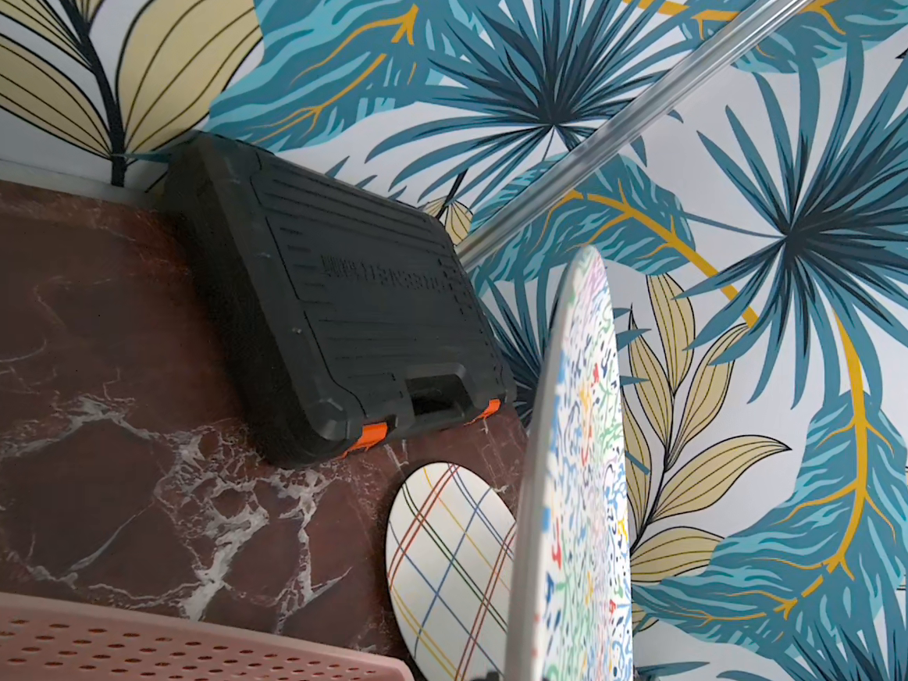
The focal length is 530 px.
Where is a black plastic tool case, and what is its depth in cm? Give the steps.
Pixel: (332, 283)
Edge pixels: (287, 162), (392, 437)
Span in pixels = √((392 − 287)² + (437 − 162)²) = 294 px
Physical span ≈ 27.0 cm
Depth = focal length × physical span ÷ span in pixels = 530 × 27.0 ÷ 294 = 48.7 cm
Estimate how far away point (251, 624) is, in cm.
37.6
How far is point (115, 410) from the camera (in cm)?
36.2
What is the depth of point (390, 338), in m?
0.53
